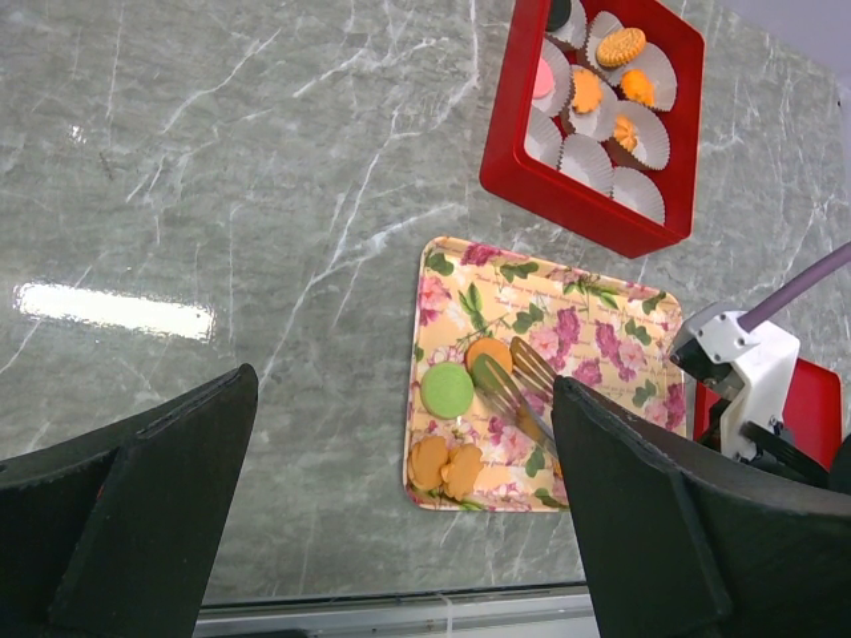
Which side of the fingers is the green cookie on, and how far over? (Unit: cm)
right by 2.3
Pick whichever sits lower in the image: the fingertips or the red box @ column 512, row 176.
The fingertips.
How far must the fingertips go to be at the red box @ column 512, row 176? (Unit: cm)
33.1
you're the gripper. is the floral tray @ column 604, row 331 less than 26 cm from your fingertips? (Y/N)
N.
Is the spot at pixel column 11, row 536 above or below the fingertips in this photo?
Below.
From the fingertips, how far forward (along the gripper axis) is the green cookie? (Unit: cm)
14.2
